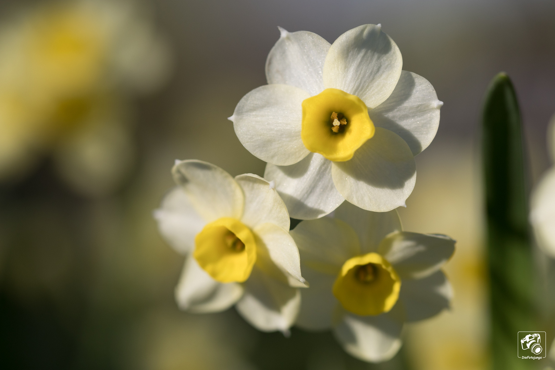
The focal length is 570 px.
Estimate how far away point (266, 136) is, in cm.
10.2
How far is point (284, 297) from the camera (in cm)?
11.2
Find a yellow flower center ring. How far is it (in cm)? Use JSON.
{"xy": [335, 124], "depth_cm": 10.5}
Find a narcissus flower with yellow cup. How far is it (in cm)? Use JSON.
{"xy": [339, 121], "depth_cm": 10.7}
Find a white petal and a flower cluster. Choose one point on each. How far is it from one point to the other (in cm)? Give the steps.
White petal: pixel (378, 173), depth ≈ 10.1 cm
Flower cluster: pixel (312, 180), depth ≈ 10.2 cm
Difference across the image ≈ 1.2 cm
Depth difference = 10.2 − 10.1 = 0.1 cm
Distance = √(difference across the image² + depth difference²) = √(1.2² + 0.1²) = 1.2 cm
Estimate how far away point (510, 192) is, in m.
0.107
